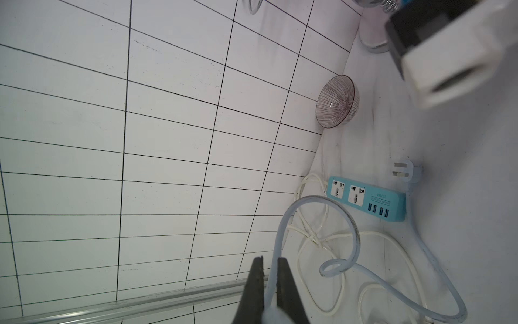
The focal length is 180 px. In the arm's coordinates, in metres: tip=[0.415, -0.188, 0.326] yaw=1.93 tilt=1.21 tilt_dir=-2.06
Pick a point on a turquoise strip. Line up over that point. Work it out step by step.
Turquoise strip: at (367, 202)
Where the gripper would land: (471, 240)
Offset right in the picture ≈ -0.116 m
Offset up in the picture ≈ 0.056 m
Picture right, in the arm's axes = (cos(yaw), sin(yaw)) = (cos(1.93), sin(1.93)) = (-0.352, 0.936)
Picture up, in the arm's axes = (-sin(yaw), cos(yaw)) = (-0.936, -0.352)
Move = offset right * picture right + offset up * picture up = -0.116 * (-0.352, 0.936) + 0.056 * (-0.936, -0.352) = (-0.012, -0.128) m
New position = tip + move = (0.415, -0.188) + (-0.012, -0.128) = (0.403, -0.316) m
Distance to move = sqrt((-0.012)^2 + (-0.128)^2) = 0.129 m
Lined up to begin with (within 0.02 m)? 0.129 >= 0.02, so no
